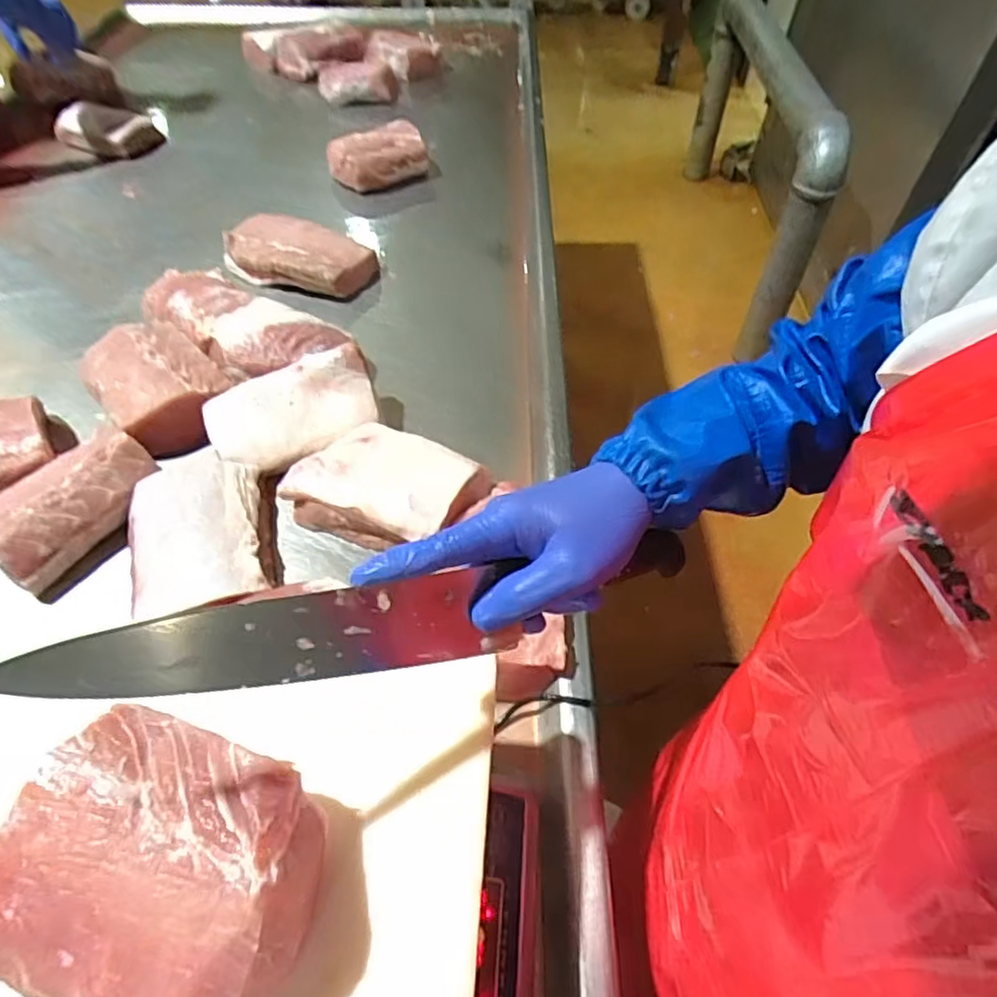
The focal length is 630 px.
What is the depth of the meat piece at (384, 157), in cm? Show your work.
Opposite edges: (330, 173), (425, 144)
True span ~ 17.8 cm
Span in pixels = sqrt((425 - 330)**2 + (173 - 144)**2) = 99 px
Distance from the camera = focal length * true span / span in pixels = 630 * 17.8 / 99 = 113.3 cm
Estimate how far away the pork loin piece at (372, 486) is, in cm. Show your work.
Opposite edges: (277, 496), (491, 480)
True span ~ 22.8 cm
Span in pixels = sqrt((491 - 277)**2 + (496 - 480)**2) = 215 px
Distance from the camera = focal length * true span / span in pixels = 630 * 22.8 / 215 = 66.8 cm
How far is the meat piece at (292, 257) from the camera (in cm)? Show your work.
Opposite edges: (223, 239), (379, 271)
True span ~ 23.8 cm
Span in pixels = sqrt((379 - 223)**2 + (271 - 239)**2) = 159 px
Distance from the camera = focal length * true span / span in pixels = 630 * 23.8 / 159 = 94.3 cm
